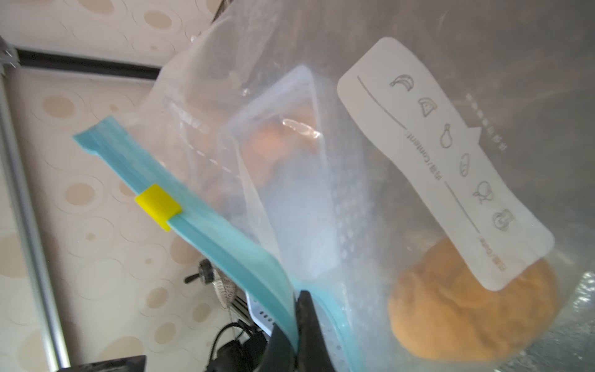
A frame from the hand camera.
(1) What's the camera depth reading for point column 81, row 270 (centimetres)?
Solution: Roughly 55.7 cm from the viewpoint.
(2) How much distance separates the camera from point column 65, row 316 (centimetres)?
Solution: Point column 65, row 316 sits about 53.3 cm away.
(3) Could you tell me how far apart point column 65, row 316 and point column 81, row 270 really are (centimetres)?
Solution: Around 10.6 cm.
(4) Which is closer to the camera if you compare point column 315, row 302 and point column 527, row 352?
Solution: Going with point column 527, row 352.
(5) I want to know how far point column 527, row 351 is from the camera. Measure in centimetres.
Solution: Somewhere near 16.5 cm.
